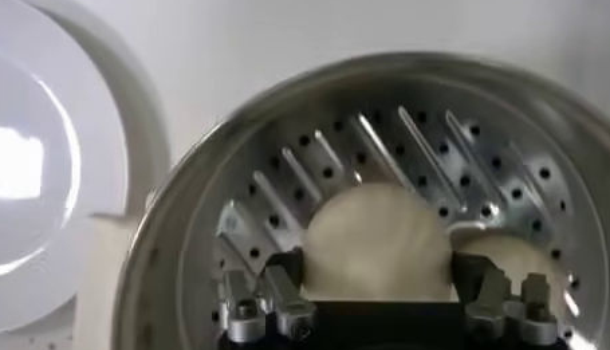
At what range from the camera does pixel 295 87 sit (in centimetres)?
20.9

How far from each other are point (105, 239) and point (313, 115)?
0.133m

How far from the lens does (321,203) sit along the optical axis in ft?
0.932

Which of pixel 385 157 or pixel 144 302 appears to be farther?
pixel 385 157

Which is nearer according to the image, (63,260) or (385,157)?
(385,157)

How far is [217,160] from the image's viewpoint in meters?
0.266

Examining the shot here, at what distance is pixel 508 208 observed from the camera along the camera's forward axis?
27.3 cm

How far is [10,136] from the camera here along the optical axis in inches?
17.41

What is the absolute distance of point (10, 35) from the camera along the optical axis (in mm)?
420

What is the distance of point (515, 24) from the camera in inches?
15.48

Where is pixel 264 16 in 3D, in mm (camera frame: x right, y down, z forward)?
(-36, -148, 412)

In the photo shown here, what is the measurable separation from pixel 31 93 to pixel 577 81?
0.517 metres

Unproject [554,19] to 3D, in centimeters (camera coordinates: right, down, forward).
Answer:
(24.0, -14.9, 38.9)

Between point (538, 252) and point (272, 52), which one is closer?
point (538, 252)

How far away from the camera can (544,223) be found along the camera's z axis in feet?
0.890

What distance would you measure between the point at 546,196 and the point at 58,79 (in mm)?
423

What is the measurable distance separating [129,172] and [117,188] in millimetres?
18

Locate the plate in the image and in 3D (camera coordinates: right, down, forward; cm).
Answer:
(4, 216), at (-28.4, 3.9, 45.5)
